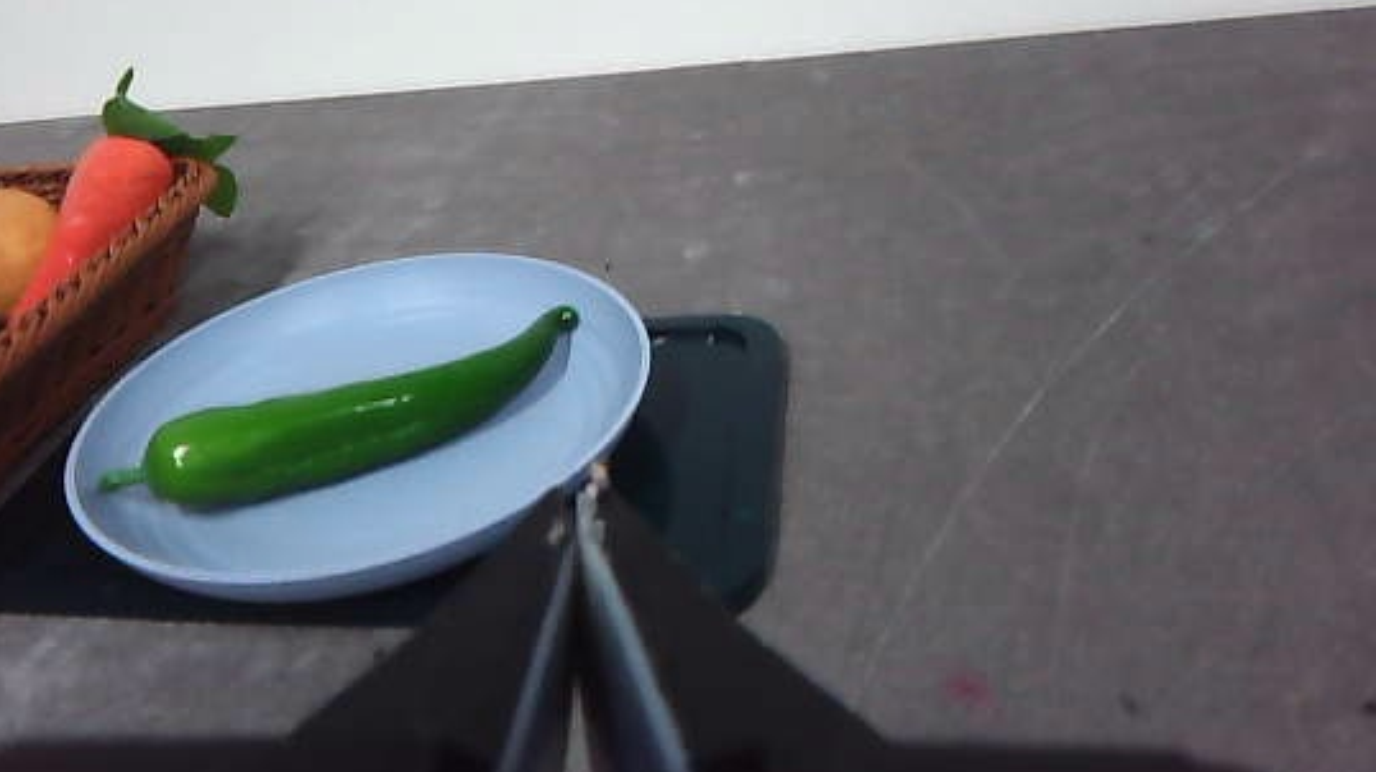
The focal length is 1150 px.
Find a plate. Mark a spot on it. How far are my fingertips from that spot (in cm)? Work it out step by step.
Where the fingertips would meet: at (587, 572), depth ≈ 12.3 cm
Plate: at (384, 527), depth ≈ 36.4 cm
Ahead = object depth - fingertip depth = 36.4 - 12.3 = 24.1 cm
Right of the fingertips ≈ -6.2 cm
Down from the fingertips ≈ 4.4 cm
Total distance = √(ahead² + right² + down²) = √(24.1² + (-6.2)² + 4.4²) = 25.3 cm
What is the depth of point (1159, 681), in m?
0.281
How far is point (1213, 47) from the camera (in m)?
0.640
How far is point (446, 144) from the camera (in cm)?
69.1
